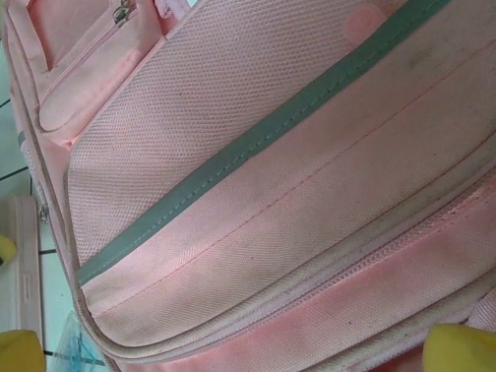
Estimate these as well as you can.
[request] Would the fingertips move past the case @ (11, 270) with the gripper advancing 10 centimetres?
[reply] No
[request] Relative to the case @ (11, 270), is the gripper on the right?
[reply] Yes
